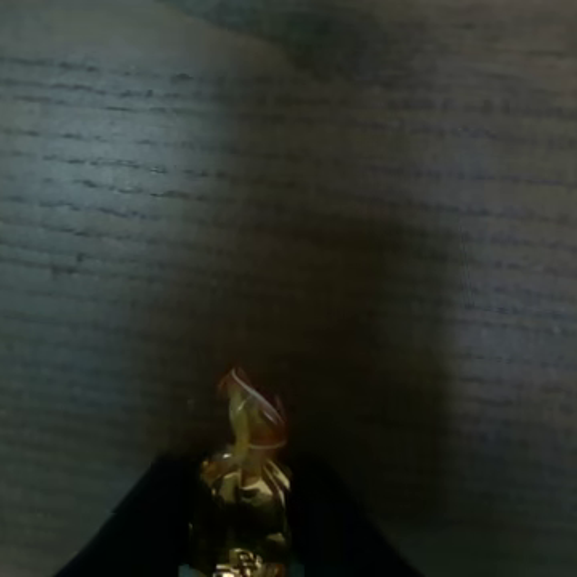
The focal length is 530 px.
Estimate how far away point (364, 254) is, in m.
0.088
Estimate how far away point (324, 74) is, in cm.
8.2
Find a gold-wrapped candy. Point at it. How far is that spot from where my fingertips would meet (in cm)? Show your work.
Where the fingertips would meet: pixel (252, 454), depth ≈ 9.9 cm
Gold-wrapped candy: pixel (241, 523), depth ≈ 7.1 cm
Forward = object depth − fingertip depth = 7.1 − 9.9 = -2.8 cm
Right of the fingertips ≈ -0.2 cm
Down from the fingertips ≈ 0.1 cm
Distance = √(forward² + right² + down²) = √((-2.8)² + (-0.2)² + 0.1²) = 2.8 cm
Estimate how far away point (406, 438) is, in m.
0.094
